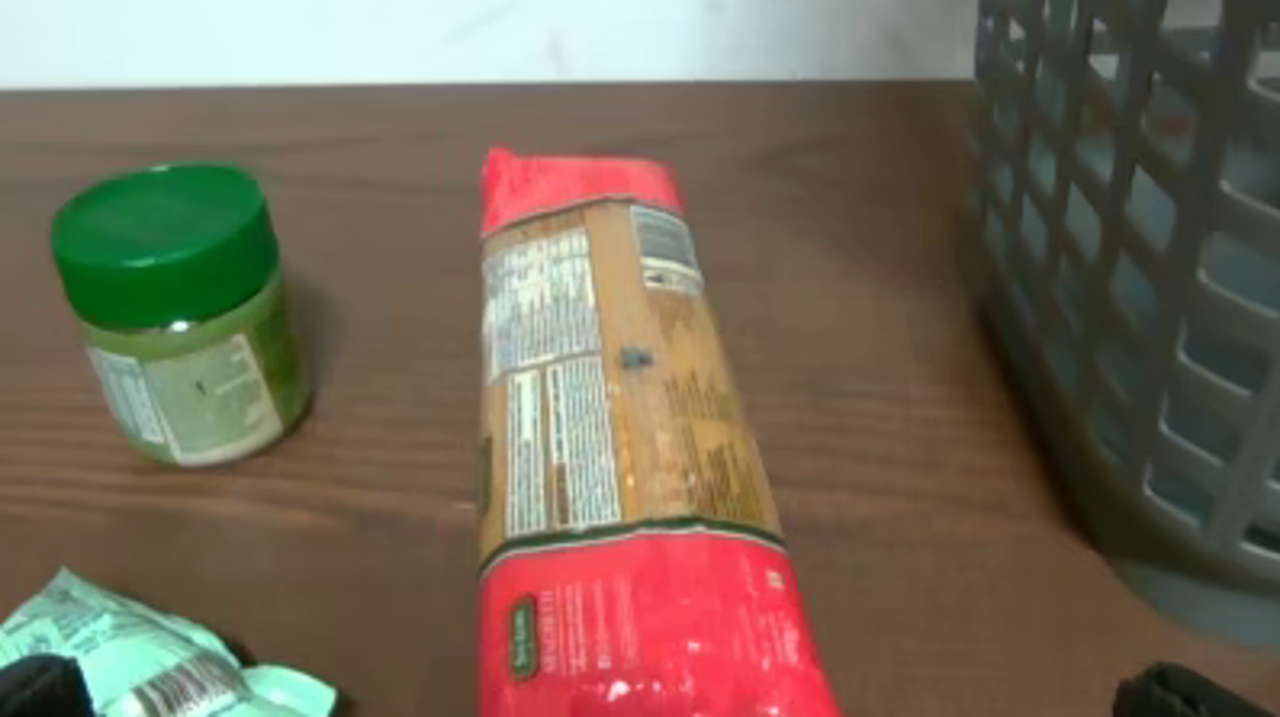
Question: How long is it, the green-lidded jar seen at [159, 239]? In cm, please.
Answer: ~9.8 centimetres.

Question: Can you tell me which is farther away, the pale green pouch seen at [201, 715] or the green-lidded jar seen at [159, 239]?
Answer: The green-lidded jar.

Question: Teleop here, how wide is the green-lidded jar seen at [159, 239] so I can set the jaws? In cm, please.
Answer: ~6.0 centimetres.

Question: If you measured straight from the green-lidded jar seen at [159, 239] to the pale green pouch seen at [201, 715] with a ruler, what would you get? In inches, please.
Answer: ~5.8 inches.

